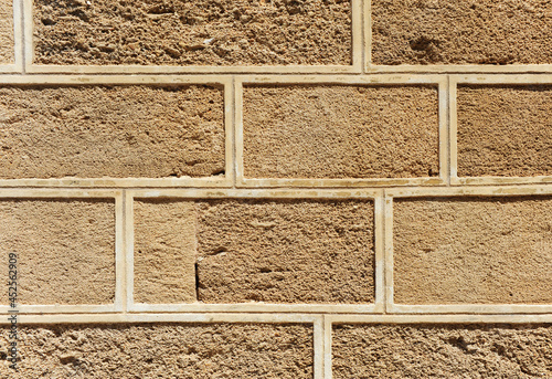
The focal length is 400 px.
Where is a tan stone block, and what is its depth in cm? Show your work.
Pixel: (340, 132)
Endpoints: (243, 132), (437, 132)
Apparent size = 437 - 243 = 194 px
Physical size ~ 48.0 cm
Distance = focal length * physical size / apparent size = 400 * 48.0 / 194 = 99.0 cm
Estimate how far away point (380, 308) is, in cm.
99.9
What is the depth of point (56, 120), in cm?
98.7
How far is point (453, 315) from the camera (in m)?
0.996
